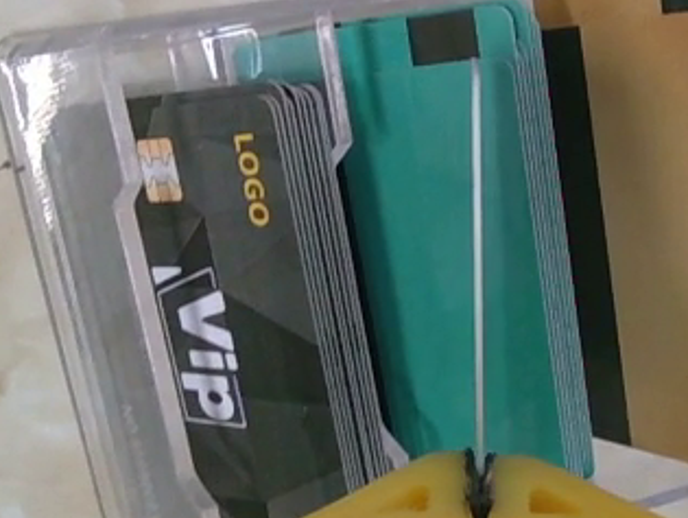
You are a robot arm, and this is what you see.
How far is point (x=544, y=40) from me, looking through this camera in centimetres? Just the number. 14.0
Now determine: point (x=398, y=178) or point (x=55, y=114), which is farther from the camera? point (x=55, y=114)
Point (x=654, y=86) — depth in centimetres? Just the number. 12.8
Between point (x=654, y=86) and point (x=416, y=178), what's the distance in centimetres? Just the number. 4.0
What's the depth of point (x=457, y=427) in this frame in centimetres? Just the number. 13.8
Estimate depth: point (x=416, y=178). (in centimetres) Just the number. 13.2
Please report the distance between the lens and point (x=143, y=180). (in centimetres) Just the number. 14.1
